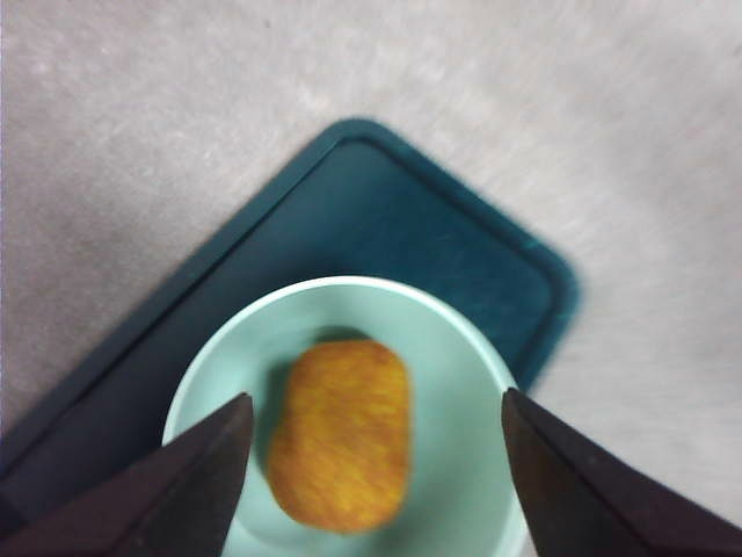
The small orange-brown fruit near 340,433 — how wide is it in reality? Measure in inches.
2.1 inches.

